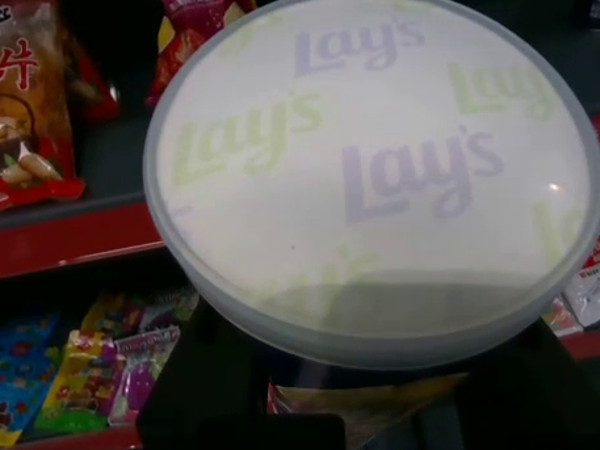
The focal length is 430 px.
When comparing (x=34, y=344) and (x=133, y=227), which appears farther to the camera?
(x=34, y=344)

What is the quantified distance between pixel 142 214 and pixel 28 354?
1.942ft

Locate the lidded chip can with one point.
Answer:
(373,172)

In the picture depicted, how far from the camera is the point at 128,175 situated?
0.388 meters

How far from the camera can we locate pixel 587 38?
452mm

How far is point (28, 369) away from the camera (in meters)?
0.753

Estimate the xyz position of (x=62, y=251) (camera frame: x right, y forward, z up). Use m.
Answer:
(-0.199, 0.368, -0.022)

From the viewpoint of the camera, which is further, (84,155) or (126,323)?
(126,323)

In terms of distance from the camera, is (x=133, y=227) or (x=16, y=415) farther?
(x=16, y=415)

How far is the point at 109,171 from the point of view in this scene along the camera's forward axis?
1.310 feet

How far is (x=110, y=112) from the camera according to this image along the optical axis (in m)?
0.498

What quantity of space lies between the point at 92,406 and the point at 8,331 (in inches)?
10.49

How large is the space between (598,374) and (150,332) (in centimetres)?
99.6

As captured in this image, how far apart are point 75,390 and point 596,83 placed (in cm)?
80.7

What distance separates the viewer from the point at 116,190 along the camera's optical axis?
14.62 inches

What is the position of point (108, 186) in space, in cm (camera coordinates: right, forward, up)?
(-16.5, 37.9, 3.3)

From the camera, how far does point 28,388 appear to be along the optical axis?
730 mm

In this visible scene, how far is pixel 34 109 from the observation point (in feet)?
1.274
